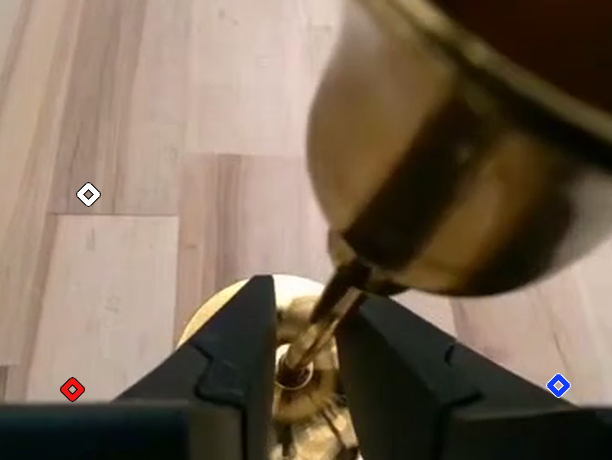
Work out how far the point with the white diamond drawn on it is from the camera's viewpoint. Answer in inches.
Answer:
7.2
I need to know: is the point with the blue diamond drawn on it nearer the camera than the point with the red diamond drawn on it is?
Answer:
no
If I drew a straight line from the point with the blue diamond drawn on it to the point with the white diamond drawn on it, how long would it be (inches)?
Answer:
6.7
